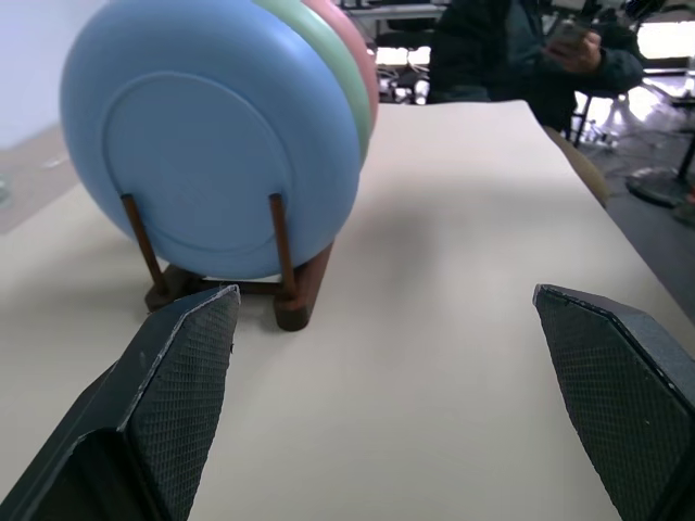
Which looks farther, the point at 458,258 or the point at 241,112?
the point at 458,258

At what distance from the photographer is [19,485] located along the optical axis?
0.170ft

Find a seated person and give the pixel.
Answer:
(510, 49)

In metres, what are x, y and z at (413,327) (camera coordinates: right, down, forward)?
(0.045, 0.043, 0.288)

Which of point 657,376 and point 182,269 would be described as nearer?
point 657,376

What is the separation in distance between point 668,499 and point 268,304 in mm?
274

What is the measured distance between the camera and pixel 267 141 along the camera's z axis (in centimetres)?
23.1

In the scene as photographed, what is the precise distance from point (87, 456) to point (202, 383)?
2.5 cm

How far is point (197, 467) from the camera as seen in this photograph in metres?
0.074

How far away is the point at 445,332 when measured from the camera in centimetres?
28.3

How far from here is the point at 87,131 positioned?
246mm

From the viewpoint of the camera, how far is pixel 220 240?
0.281 metres

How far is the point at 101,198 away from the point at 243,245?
3.86 inches

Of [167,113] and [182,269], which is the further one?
[182,269]

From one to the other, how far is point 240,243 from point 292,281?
42 mm

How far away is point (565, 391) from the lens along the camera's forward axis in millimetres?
88

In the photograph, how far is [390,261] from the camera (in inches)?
13.90

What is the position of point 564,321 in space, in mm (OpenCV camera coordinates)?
(46, 12, 89)
